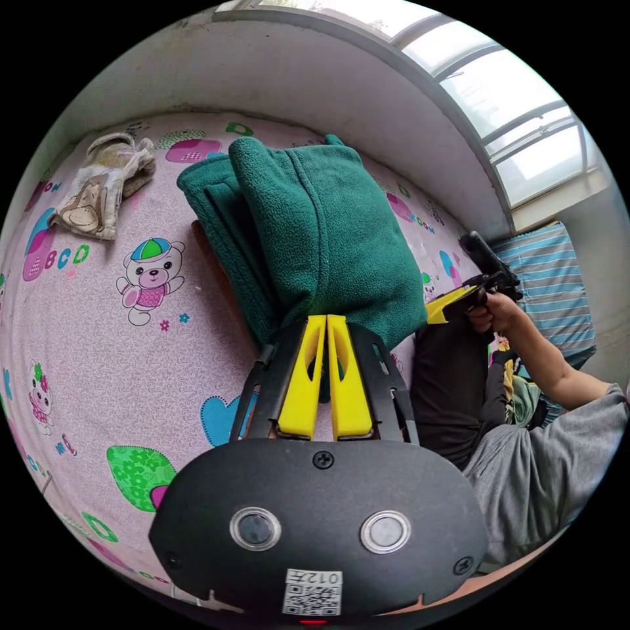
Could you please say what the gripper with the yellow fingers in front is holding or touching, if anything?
Its yellow fingertips appear to be touching or pinching the bottom edge of a folded dark green fleece item.
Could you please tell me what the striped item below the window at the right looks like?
It looks like a piece of blue fabric with pale stripes, hanging like a cover or curtain.
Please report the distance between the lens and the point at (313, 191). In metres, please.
0.149
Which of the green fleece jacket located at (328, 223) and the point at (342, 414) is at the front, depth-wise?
point at (342, 414)
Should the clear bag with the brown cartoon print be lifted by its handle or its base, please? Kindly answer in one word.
Handle
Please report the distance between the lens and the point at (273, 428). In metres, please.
0.064
